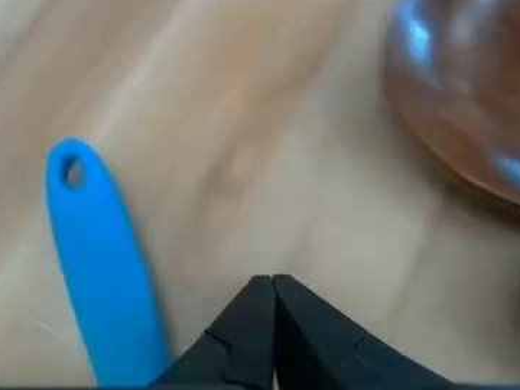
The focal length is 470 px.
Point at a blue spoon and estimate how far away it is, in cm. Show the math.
Location: (107, 280)
Opposite edges: (64, 273), (141, 253)
Size in the image = √((141 - 64)² + (273 - 253)²) = 80 px
Physical size ≈ 1.8 cm
Depth = focal length × physical size / size in the image = 470 × 1.8 / 80 = 10.6 cm
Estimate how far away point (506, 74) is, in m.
0.120
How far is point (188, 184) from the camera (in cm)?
11.5
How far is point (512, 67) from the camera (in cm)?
12.1
